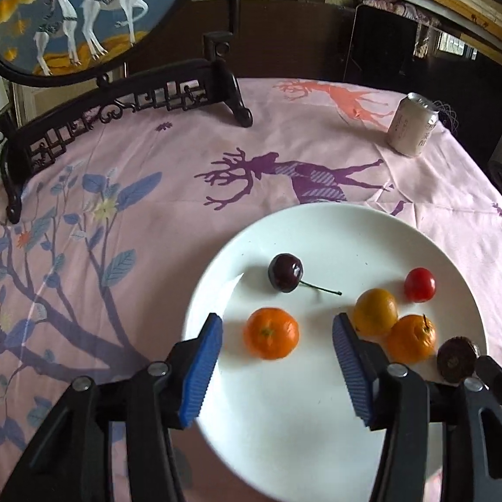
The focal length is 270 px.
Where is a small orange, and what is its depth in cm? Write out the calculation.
Location: (270, 332)
Edges: (243, 333), (299, 333)
Size in pixels = 299 - 243 = 56 px
Actual size ≈ 3.8 cm
Distance = focal length × actual size / size in pixels = 270 × 3.8 / 56 = 18.3 cm
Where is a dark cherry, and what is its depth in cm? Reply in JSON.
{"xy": [284, 271], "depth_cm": 20.4}
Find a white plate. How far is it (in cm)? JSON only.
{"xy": [282, 423], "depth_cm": 16.3}
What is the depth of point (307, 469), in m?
0.141
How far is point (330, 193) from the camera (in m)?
0.292
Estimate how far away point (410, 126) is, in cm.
32.5
